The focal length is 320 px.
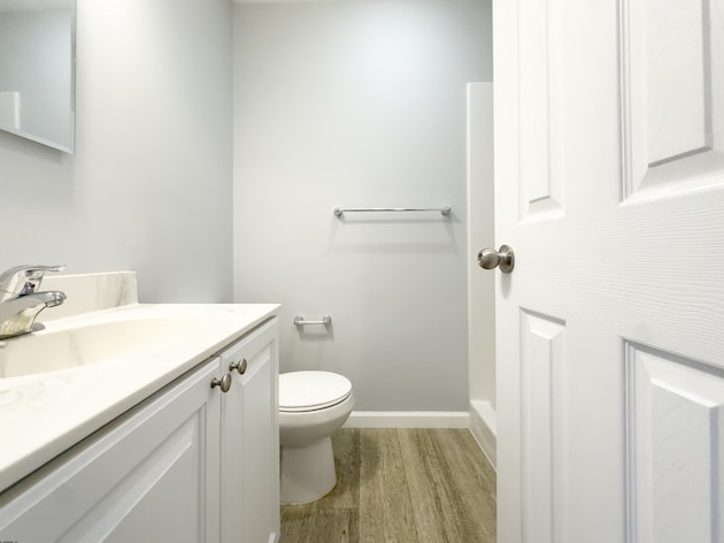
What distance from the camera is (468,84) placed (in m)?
1.75

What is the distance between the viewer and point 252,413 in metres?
0.76

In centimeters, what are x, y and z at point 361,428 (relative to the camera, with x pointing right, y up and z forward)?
(0, -87, 179)

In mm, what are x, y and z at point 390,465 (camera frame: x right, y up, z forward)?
(129, -877, 1463)

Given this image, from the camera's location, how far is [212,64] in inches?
61.3

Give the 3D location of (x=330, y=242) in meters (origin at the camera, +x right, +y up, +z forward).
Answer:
(-0.17, 0.16, 1.79)

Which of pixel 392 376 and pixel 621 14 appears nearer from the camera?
pixel 621 14

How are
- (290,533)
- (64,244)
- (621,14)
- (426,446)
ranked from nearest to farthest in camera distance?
(621,14)
(64,244)
(290,533)
(426,446)

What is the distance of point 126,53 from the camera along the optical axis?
1.03 metres

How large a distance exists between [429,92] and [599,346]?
68.1 inches

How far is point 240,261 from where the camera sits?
5.93 feet

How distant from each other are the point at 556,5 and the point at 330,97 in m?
1.44

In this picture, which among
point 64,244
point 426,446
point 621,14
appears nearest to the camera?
point 621,14

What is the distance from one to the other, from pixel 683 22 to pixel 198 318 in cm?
96

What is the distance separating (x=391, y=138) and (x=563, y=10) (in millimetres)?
1328

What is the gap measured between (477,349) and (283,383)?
1051mm

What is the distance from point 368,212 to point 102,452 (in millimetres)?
1575

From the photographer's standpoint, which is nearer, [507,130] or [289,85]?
[507,130]

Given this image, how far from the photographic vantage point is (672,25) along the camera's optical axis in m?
0.33

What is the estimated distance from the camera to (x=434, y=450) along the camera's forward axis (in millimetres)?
1586

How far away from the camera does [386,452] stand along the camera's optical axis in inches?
61.5

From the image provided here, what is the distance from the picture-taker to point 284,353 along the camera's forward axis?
180cm

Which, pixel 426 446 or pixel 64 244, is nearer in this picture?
pixel 64 244
